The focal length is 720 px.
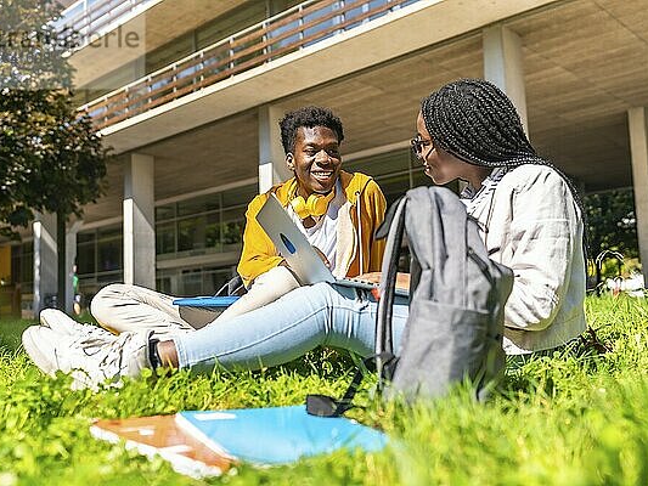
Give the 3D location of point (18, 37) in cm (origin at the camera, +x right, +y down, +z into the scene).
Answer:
(-501, -338, 1187)

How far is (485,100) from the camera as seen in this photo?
249 centimetres

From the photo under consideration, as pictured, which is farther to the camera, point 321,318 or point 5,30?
point 5,30

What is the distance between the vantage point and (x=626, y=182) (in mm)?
22741

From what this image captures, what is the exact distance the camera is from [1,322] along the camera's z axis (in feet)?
35.2

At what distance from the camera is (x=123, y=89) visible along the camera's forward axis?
1650cm

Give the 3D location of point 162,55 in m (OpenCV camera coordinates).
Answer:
(-4.46, -5.19, 19.94)

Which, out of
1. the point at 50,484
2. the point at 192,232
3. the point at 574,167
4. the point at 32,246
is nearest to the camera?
the point at 50,484

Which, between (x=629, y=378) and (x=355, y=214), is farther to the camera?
(x=355, y=214)

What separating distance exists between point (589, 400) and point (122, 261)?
2624 centimetres

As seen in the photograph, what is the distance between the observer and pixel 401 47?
11386 millimetres

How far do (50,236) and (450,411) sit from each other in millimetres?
22895

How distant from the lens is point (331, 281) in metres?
2.47

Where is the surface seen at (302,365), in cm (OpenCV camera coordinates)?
(-10, 55, 327)

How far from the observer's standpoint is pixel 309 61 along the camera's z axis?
12.2m

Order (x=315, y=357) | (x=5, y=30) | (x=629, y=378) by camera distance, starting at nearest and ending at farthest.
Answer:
1. (x=629, y=378)
2. (x=315, y=357)
3. (x=5, y=30)

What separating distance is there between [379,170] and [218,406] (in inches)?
611

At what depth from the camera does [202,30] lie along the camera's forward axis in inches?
730

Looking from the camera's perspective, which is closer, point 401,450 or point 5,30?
point 401,450

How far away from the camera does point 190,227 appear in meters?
24.1

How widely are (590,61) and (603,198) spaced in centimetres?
1324

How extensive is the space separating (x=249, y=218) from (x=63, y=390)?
1731mm

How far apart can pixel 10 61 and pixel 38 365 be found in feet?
32.7
